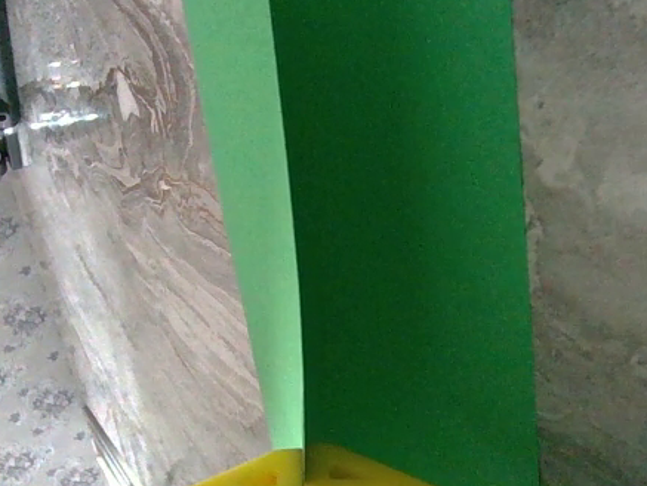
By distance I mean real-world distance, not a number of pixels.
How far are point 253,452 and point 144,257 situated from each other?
0.329 feet

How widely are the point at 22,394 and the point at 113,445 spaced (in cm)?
19.7

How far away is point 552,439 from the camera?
0.09m

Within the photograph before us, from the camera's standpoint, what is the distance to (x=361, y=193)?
3.69 inches

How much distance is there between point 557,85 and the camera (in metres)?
0.07

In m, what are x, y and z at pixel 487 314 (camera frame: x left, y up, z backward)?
(-0.024, -0.011, -0.087)

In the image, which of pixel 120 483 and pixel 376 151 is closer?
pixel 376 151

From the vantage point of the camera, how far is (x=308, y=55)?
0.305ft

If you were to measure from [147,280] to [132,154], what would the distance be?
2.58 inches

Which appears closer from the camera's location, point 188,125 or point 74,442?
point 188,125

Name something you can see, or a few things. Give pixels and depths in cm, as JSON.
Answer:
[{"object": "paper", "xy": [399, 197], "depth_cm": 9.0}]

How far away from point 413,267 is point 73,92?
23.9 centimetres

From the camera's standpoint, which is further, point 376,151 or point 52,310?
point 52,310

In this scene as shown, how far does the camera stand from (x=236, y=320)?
0.18m

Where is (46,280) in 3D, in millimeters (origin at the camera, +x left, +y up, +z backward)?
(318, -43, -646)

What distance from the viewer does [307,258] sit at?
4.09 inches

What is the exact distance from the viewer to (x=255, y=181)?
0.13 m

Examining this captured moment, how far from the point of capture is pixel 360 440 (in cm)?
10.6
